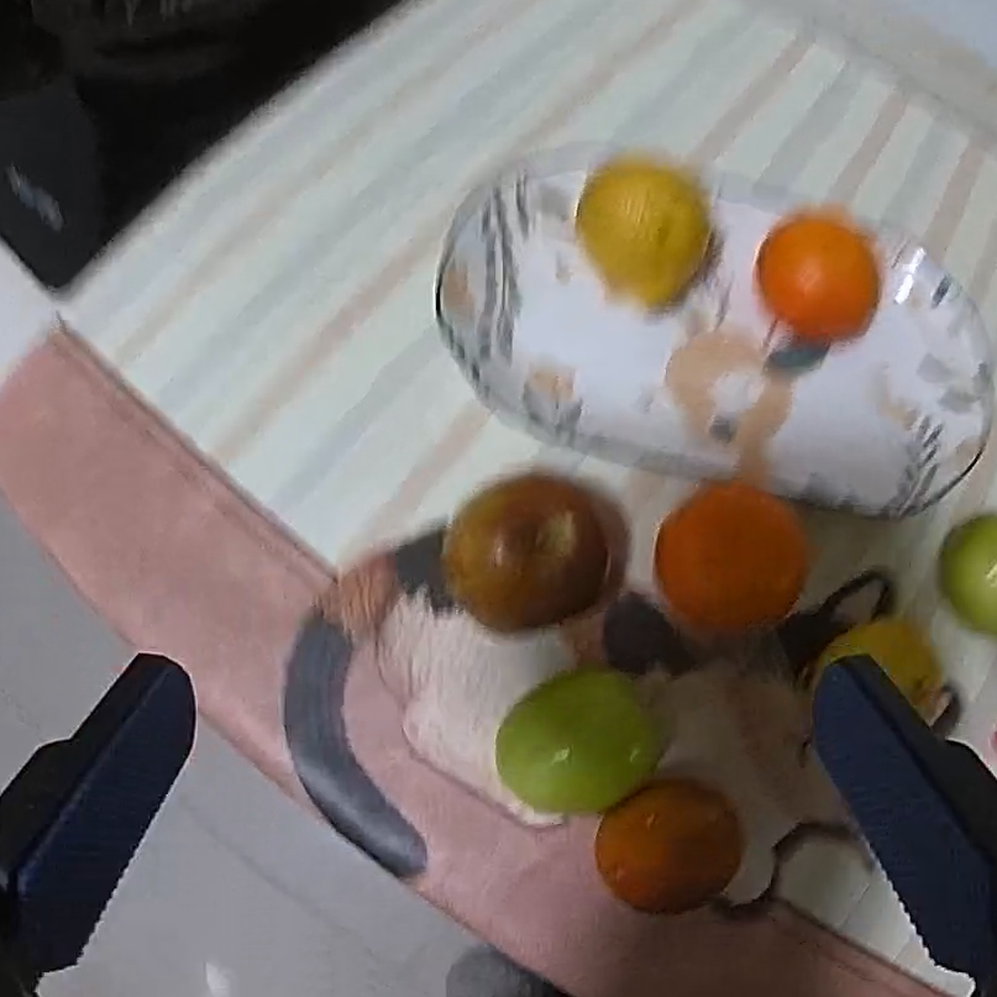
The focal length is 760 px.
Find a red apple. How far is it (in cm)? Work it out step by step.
Pixel: (526, 551)
Opposite edges: (516, 475), (554, 626)
Size in pixels = √((554 − 516)² + (626 − 475)²) = 156 px
Actual size ≈ 5.8 cm
Depth = focal length × actual size ÷ size in pixels = 760 × 5.8 ÷ 156 = 28.3 cm
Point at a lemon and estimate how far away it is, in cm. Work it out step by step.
Pixel: (644, 230)
Opposite edges: (575, 209), (711, 255)
Size in pixels = √((711 − 575)² + (255 − 209)²) = 144 px
Actual size ≈ 6.4 cm
Depth = focal length × actual size ÷ size in pixels = 760 × 6.4 ÷ 144 = 33.8 cm
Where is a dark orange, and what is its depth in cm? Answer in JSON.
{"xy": [668, 844], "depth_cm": 23.4}
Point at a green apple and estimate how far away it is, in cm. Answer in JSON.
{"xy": [578, 739], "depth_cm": 25.0}
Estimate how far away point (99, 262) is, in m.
0.375
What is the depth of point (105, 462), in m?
0.335
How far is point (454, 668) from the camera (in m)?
0.304
